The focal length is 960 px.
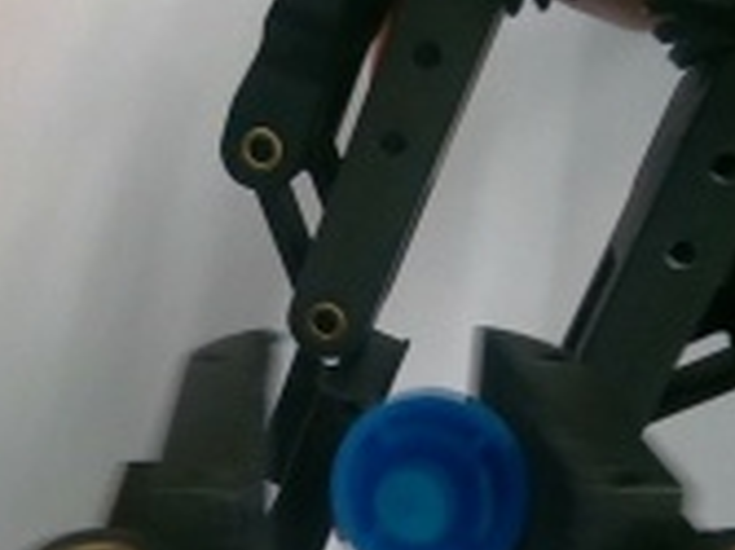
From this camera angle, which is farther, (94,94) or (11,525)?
(94,94)

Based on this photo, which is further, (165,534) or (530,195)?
(530,195)

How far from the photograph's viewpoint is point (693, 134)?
0.383ft

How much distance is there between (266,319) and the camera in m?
0.261

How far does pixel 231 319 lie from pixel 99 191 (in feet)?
0.176

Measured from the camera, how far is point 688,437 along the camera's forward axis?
0.267 metres

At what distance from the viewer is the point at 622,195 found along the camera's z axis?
0.965 ft

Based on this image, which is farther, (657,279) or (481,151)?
(481,151)

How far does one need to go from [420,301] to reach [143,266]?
0.256ft

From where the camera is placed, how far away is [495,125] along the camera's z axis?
29.7 cm

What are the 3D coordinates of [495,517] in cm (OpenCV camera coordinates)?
(1.2, 2.3, 8.8)

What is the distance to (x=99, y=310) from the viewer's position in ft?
0.835

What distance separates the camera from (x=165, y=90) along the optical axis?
0.285 m

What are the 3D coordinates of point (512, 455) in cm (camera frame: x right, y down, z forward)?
(1.3, 1.7, 8.9)

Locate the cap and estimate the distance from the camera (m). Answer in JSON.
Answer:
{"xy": [429, 490], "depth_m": 0.090}

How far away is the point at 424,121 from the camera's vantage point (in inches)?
4.63

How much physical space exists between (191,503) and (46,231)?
8.11 inches

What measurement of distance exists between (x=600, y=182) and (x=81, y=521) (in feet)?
0.586
